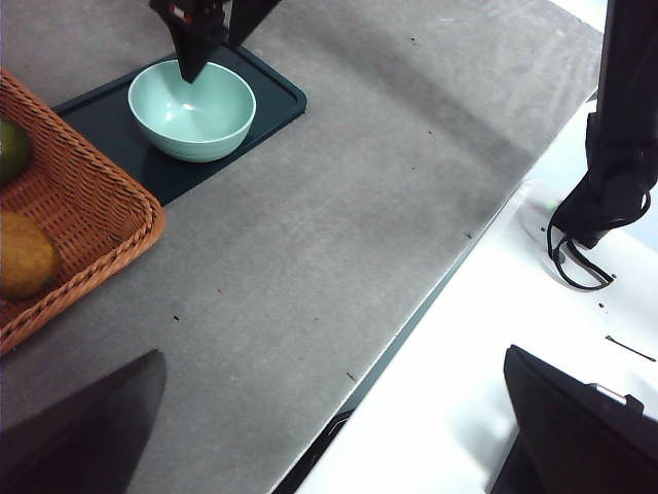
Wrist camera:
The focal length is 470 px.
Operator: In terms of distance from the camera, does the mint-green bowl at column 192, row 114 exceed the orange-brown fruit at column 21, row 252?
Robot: yes
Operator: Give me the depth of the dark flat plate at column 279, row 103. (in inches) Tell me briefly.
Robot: Roughly 22.5 inches from the viewpoint.
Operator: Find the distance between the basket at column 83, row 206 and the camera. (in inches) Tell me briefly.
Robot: About 16.5 inches.
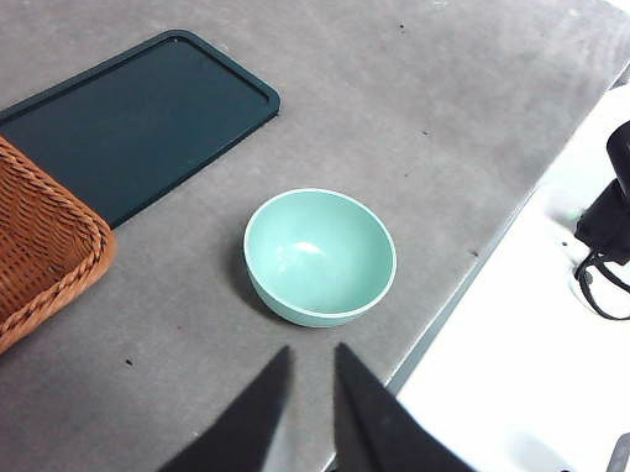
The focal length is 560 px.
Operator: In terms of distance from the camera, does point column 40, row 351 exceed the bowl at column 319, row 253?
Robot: no
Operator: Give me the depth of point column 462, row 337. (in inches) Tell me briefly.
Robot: Roughly 18.7 inches from the viewpoint.
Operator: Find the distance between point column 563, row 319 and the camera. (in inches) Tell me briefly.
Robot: About 19.8 inches.
